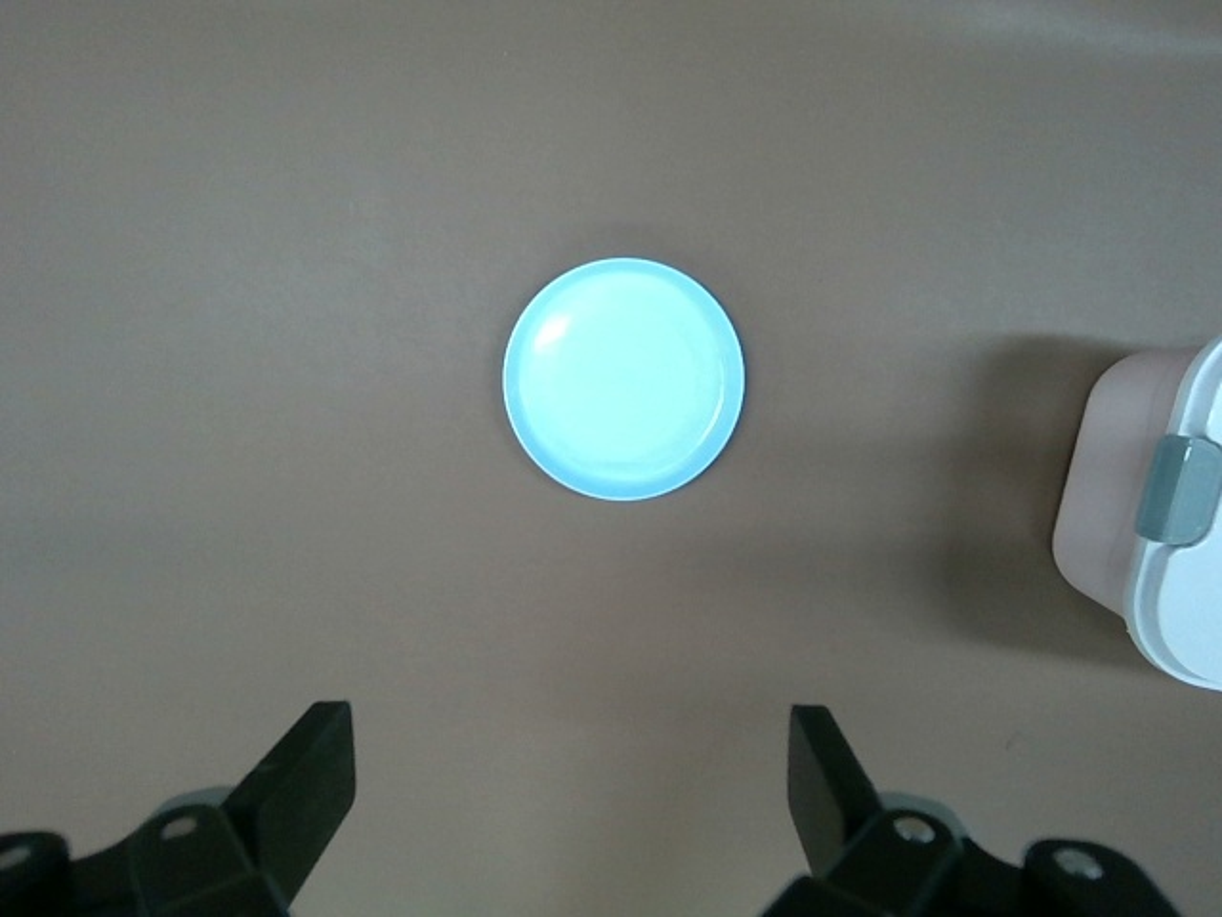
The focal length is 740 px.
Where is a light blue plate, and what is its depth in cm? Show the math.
Pixel: (625, 381)
Endpoints: (624, 258), (624, 499)
Size in pixels = 499 - 258 = 241 px
Physical size: about 18.5 cm
Depth = focal length * physical size / size in pixels = 740 * 18.5 / 241 = 56.8 cm
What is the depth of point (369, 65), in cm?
55.8
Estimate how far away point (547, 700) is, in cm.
62.5
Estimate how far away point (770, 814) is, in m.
0.638
